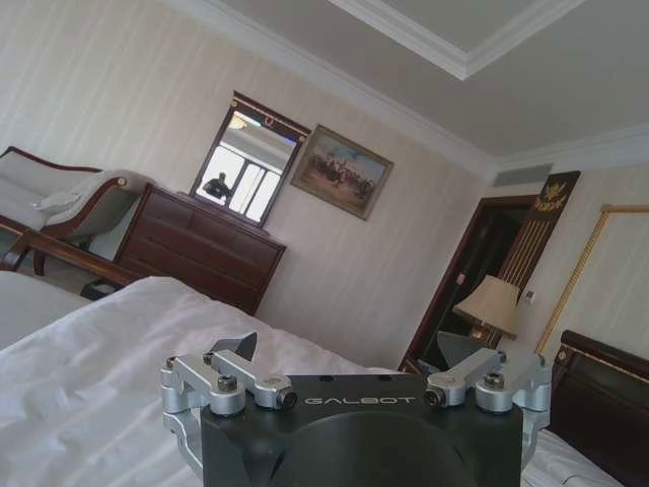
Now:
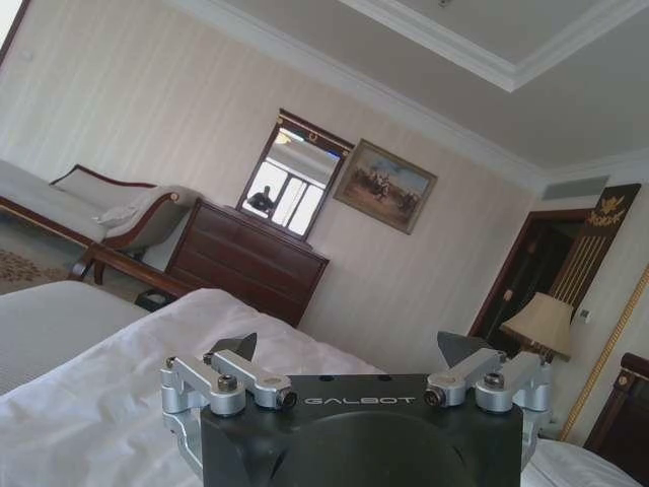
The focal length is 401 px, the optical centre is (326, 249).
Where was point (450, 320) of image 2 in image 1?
[407, 304]
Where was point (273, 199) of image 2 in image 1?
[229, 185]
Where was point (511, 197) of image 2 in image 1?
[464, 184]
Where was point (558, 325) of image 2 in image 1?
[505, 306]
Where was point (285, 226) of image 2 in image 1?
[242, 213]
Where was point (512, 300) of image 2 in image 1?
[464, 284]
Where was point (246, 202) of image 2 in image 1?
[201, 188]
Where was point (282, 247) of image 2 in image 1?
[238, 234]
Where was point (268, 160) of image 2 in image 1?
[222, 145]
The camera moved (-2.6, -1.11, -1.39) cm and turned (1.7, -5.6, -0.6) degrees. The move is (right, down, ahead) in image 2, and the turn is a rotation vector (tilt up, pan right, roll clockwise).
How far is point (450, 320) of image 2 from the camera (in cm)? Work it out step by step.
In image 1: (407, 304)
Lens distortion: small
Corrected for the turn = (407, 304) rotated by (-1.7, 5.6, 0.6) degrees = (449, 319)
Disparity in x = 449 - 450 = -1 px, too small to triangulate
Depth ≈ 377.7 cm
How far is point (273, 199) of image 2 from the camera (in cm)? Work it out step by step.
In image 1: (229, 185)
Lens distortion: small
Corrected for the turn = (229, 185) rotated by (-1.7, 5.6, 0.6) degrees = (271, 197)
Disparity in x = 271 - 273 = -2 px, too small to triangulate
Depth ≈ 357.8 cm
